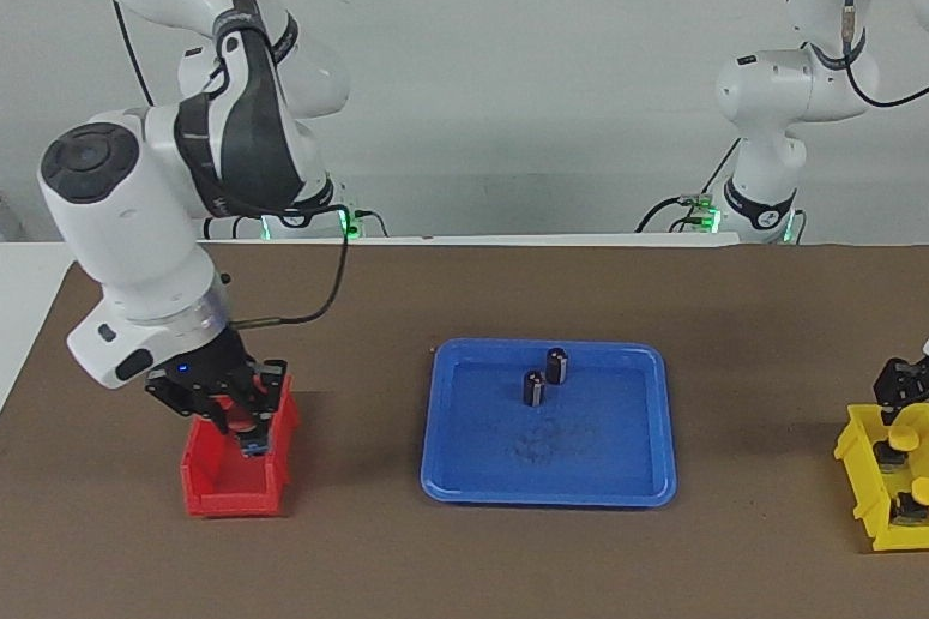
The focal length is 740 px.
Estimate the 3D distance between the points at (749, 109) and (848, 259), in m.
0.304
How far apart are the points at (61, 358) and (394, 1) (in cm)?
97.0
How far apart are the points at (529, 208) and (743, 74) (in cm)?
94.8
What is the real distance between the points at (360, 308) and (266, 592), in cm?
45.7
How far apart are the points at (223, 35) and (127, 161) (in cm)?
19.3
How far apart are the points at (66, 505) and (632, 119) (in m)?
1.430
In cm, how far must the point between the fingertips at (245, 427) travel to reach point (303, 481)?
18.9
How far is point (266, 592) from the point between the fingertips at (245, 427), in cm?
21.9
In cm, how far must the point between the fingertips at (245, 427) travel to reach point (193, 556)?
22.4
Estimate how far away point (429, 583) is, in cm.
90.1
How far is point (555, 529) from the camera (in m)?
0.945
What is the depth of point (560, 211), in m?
2.018
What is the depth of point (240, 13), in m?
0.643
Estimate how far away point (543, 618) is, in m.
0.879
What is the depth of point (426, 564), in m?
0.917
